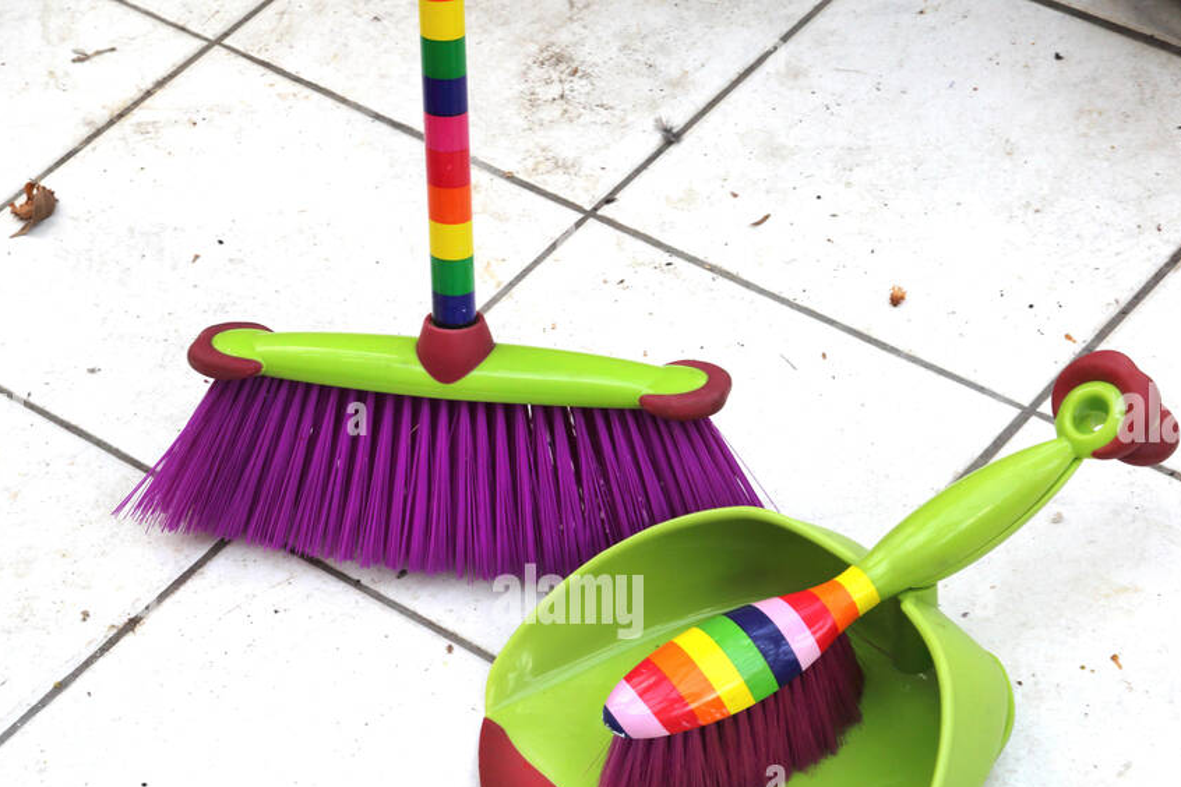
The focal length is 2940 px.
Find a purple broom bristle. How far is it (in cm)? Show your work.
Pixel: (430, 475)
Opposite edges: (148, 475), (751, 490)
Size in the image = sqrt((751 - 148)^2 + (490 - 475)^2) = 603 px
True size: about 28.8 cm
Distance from the camera = focal length * true size / size in the image = 2940 * 28.8 / 603 = 140.4 cm
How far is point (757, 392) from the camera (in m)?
1.510
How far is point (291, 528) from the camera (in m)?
1.429
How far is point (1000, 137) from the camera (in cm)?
162.2
